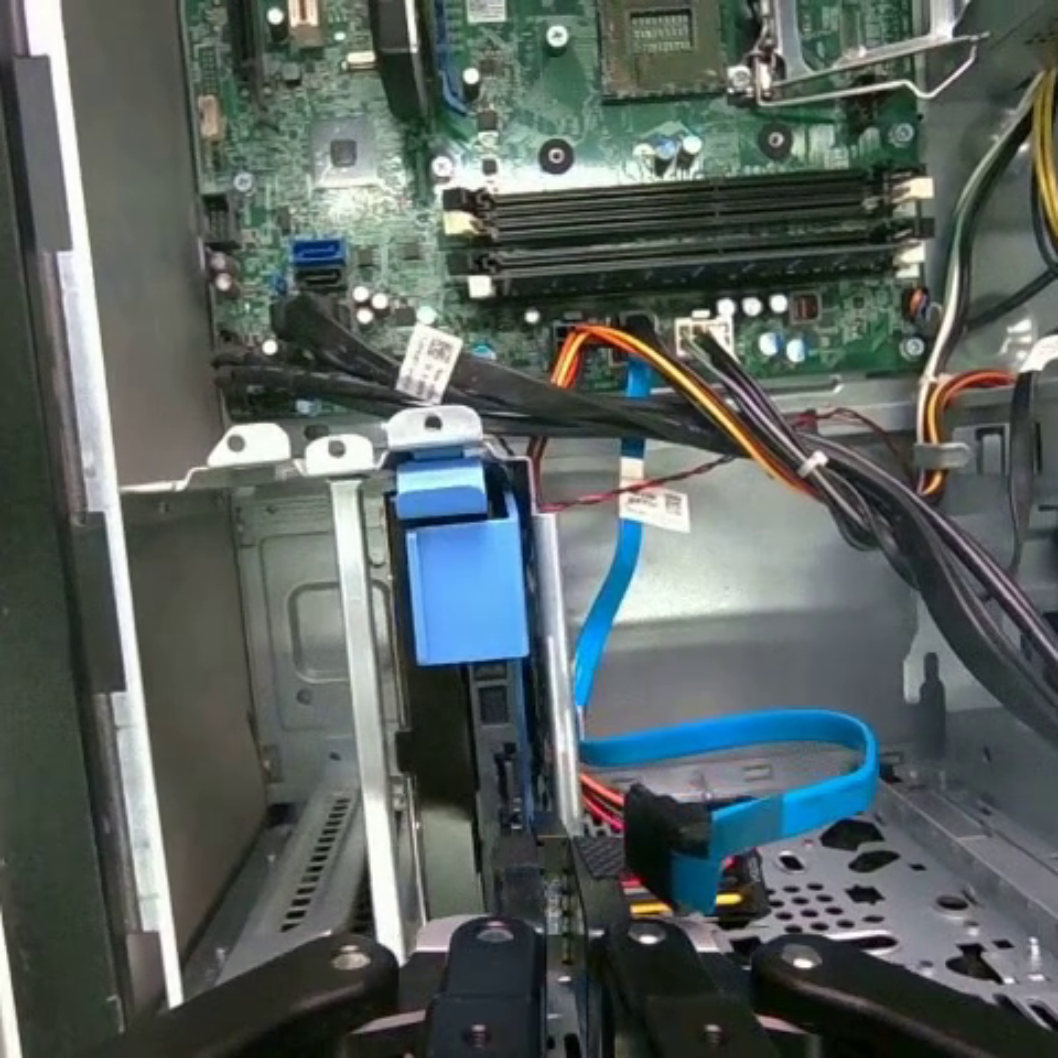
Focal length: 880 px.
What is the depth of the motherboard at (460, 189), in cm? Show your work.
True size ≈ 23.9 cm
Edge pixels: (199, 189), (920, 189)
Size in pixels = 920 - 199 = 721 px
Distance = focal length × true size / size in pixels = 880 × 23.9 / 721 = 29.2 cm
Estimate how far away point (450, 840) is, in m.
0.174
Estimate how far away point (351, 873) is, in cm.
24.6
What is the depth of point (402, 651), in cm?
17.0
